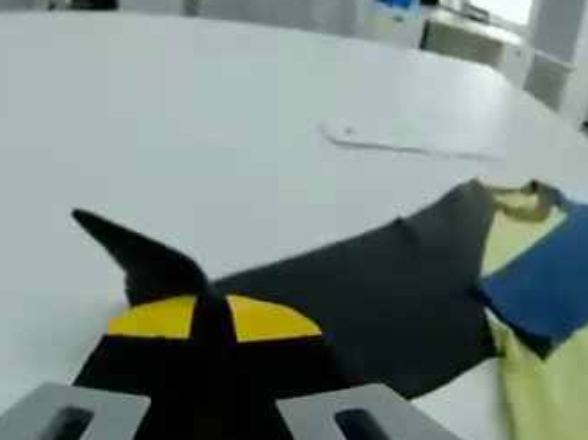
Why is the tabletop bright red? It isn't red; it's white.
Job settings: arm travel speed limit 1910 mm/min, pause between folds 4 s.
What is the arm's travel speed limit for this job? 1910 mm/min
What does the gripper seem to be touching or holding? The end of a dark sleeve, it seems.
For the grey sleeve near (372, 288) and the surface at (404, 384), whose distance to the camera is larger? the grey sleeve near (372, 288)
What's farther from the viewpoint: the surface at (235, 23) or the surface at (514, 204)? the surface at (235, 23)
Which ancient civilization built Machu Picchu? The Inca
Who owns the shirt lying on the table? The photo can't tell that.
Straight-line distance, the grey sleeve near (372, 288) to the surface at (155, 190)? 182 mm
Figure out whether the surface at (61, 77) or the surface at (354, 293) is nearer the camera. the surface at (354, 293)
